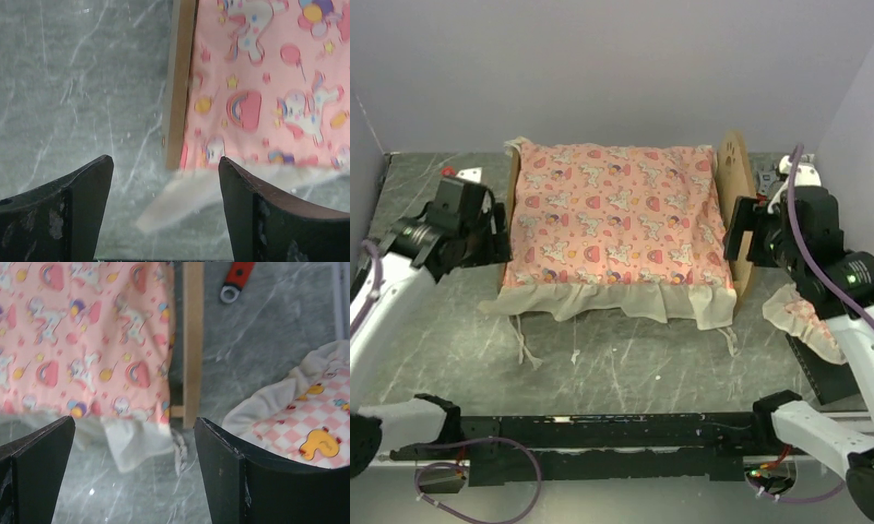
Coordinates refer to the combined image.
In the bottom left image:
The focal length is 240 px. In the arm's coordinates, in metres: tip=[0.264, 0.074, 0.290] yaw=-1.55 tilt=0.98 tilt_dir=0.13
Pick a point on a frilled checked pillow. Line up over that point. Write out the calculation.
Frilled checked pillow: at (323, 420)
Where the gripper would land: (159, 418)
Error right in the picture ≈ 0.213 m
Error up in the picture ≈ -0.004 m
Picture right, in the arm's axes = (cos(yaw), sin(yaw)) = (cos(-1.55), sin(-1.55)) = (0.021, -1.000)
Picture up, in the arm's axes = (-sin(yaw), cos(yaw)) = (1.000, 0.021)
Move = error right * picture right + error up * picture up = 0.213 * (0.021, -1.000) + (-0.004) * (1.000, 0.021) = (0.000, -0.213) m
New position = tip + move = (0.264, 0.074) + (0.000, -0.213) = (0.264, -0.139) m
Length of the move = sqrt(0.000^2 + (-0.213)^2) = 0.213 m
Lined up to begin with (within 0.02 m)? 0.213 >= 0.02, so no
